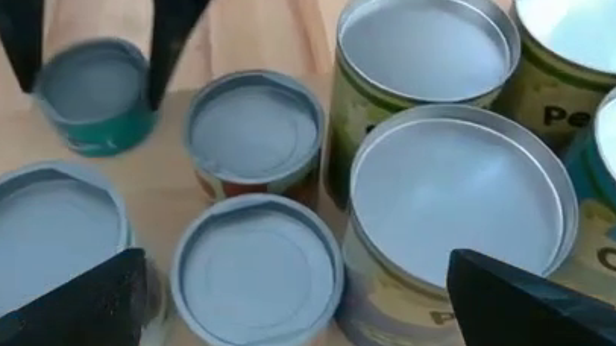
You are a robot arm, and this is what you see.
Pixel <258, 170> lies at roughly 21 cm from the camera.
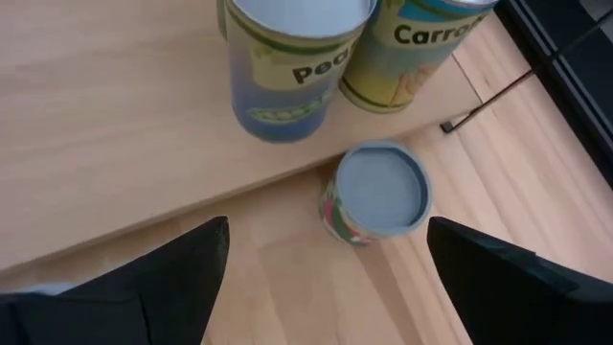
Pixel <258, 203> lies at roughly 24 cm from the camera.
